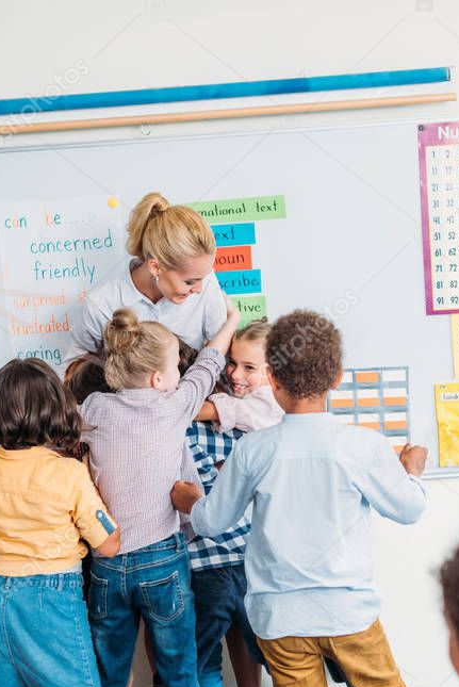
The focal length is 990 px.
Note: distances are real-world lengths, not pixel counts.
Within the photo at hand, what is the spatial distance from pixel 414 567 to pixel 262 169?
1333 mm

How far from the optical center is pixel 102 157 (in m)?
3.07

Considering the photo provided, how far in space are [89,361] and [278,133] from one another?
904 mm

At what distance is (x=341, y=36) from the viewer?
306 cm

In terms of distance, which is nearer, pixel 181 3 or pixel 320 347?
pixel 320 347

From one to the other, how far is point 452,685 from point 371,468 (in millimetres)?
1265

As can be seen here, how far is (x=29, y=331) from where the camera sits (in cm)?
308

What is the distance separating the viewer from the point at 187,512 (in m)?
2.49

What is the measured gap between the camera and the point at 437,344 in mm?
3076

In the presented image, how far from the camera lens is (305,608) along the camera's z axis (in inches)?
86.8

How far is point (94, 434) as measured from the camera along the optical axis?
252 centimetres

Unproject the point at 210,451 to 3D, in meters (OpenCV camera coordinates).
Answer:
(-0.06, 0.31, 2.83)

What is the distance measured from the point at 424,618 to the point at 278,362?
4.34 feet

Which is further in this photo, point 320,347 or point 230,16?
point 230,16

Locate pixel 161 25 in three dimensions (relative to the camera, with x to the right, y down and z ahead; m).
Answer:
(-0.21, -0.96, 3.06)

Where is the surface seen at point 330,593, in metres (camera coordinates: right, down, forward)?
(0.23, 0.57, 2.21)

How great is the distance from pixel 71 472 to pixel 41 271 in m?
0.92

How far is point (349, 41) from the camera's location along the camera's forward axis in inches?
121

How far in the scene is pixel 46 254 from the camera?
10.1 ft

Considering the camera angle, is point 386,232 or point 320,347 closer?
point 320,347

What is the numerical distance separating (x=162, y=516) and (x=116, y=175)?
1.11 m
